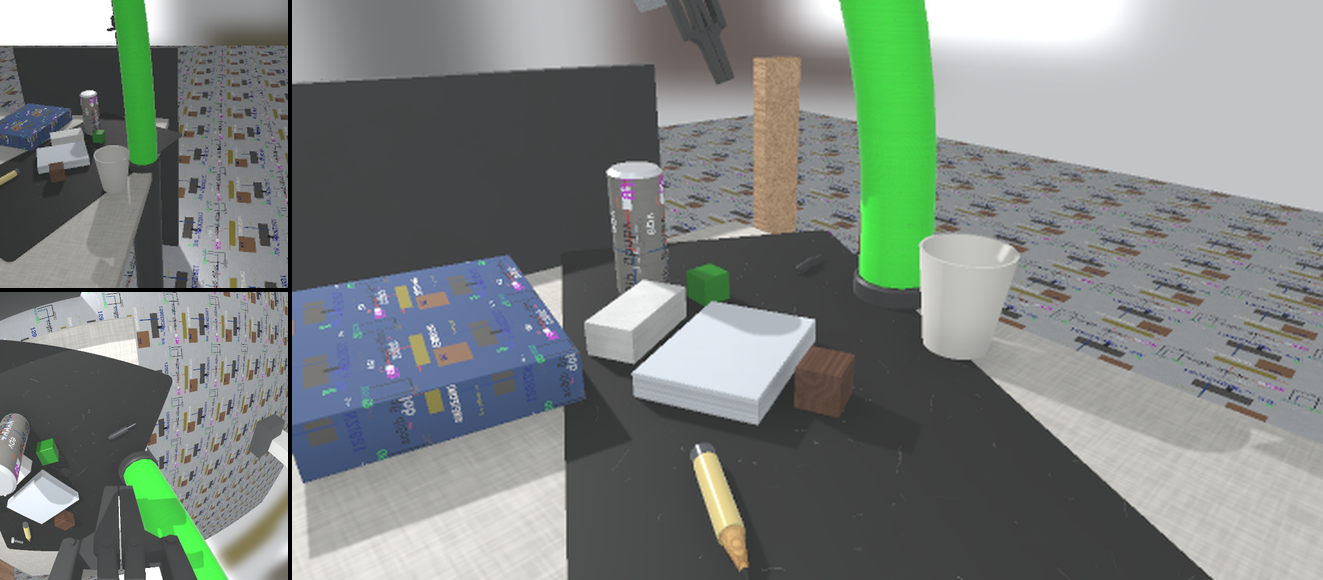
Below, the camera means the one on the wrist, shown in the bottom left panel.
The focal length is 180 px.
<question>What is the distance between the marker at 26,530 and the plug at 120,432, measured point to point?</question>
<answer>38.3 cm.</answer>
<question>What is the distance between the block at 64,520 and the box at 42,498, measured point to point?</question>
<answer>8.6 cm.</answer>
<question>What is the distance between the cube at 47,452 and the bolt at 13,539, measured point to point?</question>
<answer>38.7 cm.</answer>
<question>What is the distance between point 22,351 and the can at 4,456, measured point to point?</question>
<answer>15.4 cm.</answer>
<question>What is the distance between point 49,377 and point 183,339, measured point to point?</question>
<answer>111.9 cm.</answer>
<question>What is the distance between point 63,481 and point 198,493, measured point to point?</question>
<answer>226.9 cm.</answer>
